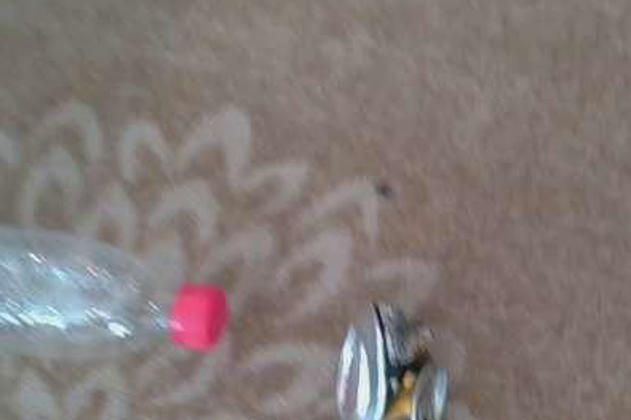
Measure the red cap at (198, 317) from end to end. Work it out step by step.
Actual size ≈ 3.1 cm
Endpoints: (198, 285), (198, 348)
Size in pixels = 348 - 285 = 63 px
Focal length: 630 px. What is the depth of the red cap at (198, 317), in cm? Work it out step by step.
Distance from the camera = focal length × actual size / size in pixels = 630 × 3.1 / 63 = 31.0 cm
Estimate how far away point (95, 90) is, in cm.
39.2
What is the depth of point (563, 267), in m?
0.352
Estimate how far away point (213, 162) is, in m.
0.375
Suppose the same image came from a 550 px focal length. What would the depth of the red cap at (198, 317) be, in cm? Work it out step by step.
Distance from the camera = focal length × actual size / size in pixels = 550 × 3.1 / 63 = 27.1 cm
